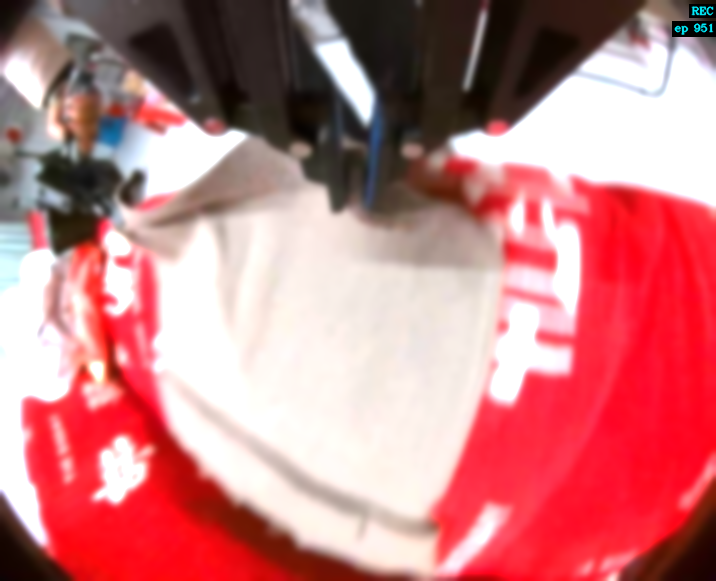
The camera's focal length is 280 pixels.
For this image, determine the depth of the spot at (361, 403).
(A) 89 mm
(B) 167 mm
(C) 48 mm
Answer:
(B) 167 mm
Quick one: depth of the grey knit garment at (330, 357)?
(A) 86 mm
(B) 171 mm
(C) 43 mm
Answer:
(B) 171 mm
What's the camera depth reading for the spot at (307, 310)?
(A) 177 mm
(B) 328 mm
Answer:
(A) 177 mm
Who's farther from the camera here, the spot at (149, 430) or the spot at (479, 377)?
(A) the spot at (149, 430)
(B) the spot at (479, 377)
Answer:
(A) the spot at (149, 430)
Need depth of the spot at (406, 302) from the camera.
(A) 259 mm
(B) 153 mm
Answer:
(B) 153 mm
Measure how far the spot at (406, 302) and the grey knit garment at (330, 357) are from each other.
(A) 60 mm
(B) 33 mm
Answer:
(A) 60 mm
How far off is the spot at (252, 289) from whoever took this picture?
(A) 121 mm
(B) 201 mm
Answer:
(B) 201 mm
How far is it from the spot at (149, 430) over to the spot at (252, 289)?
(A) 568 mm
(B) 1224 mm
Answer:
(A) 568 mm
